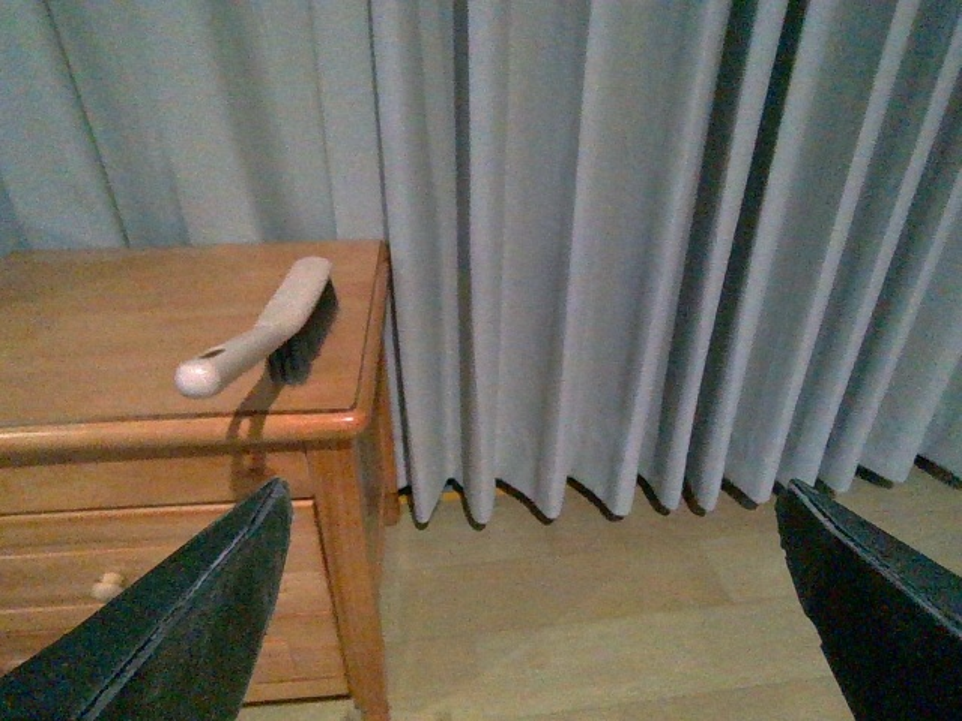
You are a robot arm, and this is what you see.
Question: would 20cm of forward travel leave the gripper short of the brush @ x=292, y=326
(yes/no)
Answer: Yes

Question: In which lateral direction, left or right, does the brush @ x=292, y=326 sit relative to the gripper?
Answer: Left

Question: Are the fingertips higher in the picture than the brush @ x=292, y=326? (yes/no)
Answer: No

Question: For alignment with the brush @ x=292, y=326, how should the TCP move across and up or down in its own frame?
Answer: 15.8cm to the left; 13.8cm down

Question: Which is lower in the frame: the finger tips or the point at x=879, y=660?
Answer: The point at x=879, y=660

